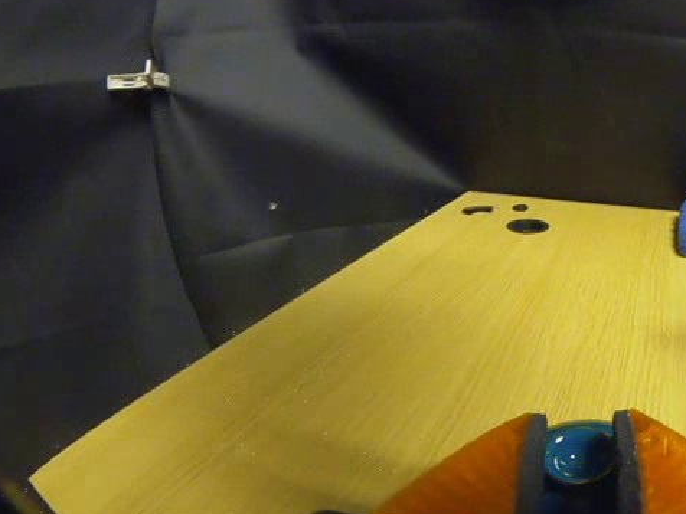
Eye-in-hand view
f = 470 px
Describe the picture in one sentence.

A gripper with orange fingers holds a round, shiny blue-green object over a light wooden table with dark cloth hung behind it.

What's the z-distance of the point seen at 577,455 from the camera? Answer in a sentence.

I'd say 4.1 inches.

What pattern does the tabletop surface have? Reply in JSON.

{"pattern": "wood grain"}

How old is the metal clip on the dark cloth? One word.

Unknown

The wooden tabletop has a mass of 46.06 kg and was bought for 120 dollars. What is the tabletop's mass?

The tabletop's mass is 46.06 kg.

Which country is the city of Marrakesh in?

Morocco

